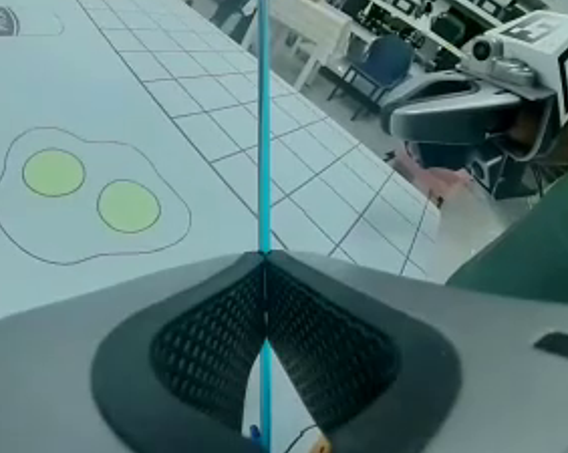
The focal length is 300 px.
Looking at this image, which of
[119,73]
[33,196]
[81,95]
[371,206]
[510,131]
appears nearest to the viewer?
[33,196]

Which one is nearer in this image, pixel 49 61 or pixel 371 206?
pixel 49 61

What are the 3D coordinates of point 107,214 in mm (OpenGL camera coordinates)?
(-126, 2, -206)

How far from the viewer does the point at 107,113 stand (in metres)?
0.254

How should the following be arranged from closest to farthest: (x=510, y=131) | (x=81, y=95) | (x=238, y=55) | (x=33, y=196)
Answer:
(x=33, y=196), (x=510, y=131), (x=81, y=95), (x=238, y=55)

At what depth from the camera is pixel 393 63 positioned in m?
2.535

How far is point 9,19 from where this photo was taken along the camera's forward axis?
230 mm

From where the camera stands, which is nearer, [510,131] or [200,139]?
[510,131]

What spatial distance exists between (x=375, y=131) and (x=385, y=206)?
264.8cm

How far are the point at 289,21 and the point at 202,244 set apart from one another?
206.7 centimetres

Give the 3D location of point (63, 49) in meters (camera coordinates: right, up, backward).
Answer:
(-0.264, 0.188, -0.261)

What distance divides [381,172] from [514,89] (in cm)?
27.2

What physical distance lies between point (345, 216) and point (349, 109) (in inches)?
109.18

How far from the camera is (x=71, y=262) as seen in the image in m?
0.175

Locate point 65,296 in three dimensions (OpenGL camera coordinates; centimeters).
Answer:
(-12.5, -5.0, -16.4)

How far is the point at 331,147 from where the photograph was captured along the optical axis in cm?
43.4

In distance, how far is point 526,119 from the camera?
203 millimetres

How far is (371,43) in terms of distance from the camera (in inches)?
99.80

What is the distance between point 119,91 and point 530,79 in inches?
15.39

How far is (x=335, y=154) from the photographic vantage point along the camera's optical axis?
0.427 metres

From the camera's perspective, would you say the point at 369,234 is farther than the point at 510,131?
Yes

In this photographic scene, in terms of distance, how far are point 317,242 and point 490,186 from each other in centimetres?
17.0

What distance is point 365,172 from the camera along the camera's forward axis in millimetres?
439
